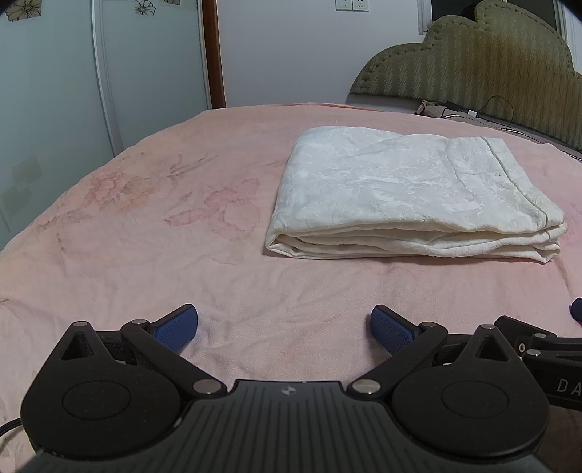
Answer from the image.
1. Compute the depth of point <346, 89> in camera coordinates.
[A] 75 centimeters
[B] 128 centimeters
B
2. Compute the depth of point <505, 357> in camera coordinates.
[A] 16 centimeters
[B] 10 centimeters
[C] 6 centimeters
C
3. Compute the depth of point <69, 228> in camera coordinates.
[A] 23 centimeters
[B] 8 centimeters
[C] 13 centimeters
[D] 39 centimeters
A
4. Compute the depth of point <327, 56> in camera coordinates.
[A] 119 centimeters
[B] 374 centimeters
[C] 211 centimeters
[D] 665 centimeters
A
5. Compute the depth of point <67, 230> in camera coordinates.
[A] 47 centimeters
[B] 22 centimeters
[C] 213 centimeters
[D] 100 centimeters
B
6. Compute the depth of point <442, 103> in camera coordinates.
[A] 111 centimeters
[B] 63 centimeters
A
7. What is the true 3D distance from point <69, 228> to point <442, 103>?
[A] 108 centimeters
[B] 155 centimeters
B
